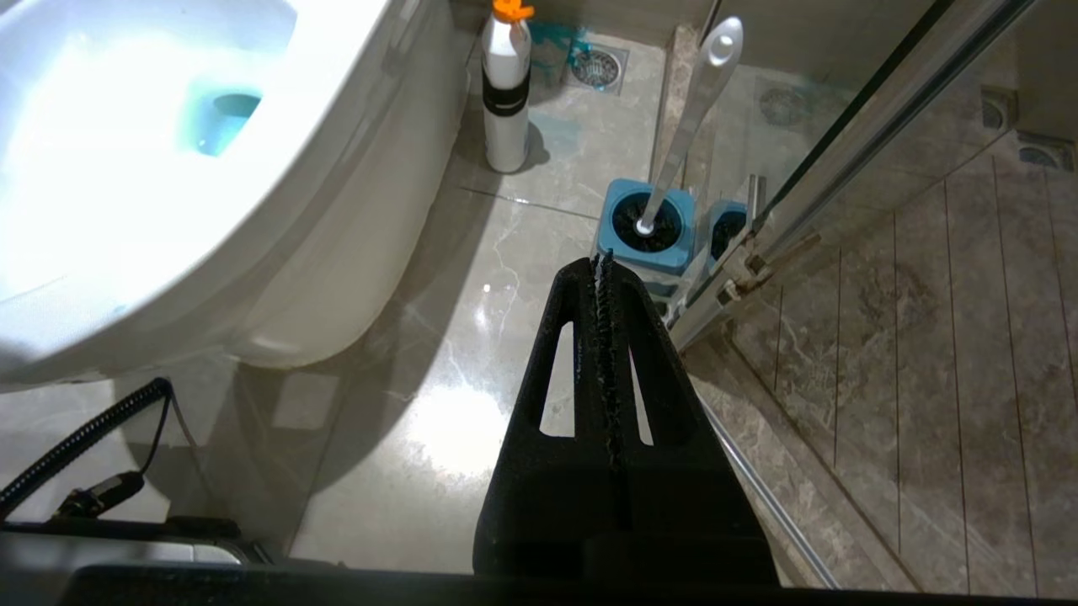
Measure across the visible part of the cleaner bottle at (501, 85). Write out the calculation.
Physical size ≈ 5.5 cm
Edge pixels: (484, 85), (528, 87)
Apparent size = √((528 - 484)² + (87 - 85)²) = 44 px
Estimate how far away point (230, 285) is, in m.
0.351
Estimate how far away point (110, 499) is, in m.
0.501
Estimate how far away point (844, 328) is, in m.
0.740
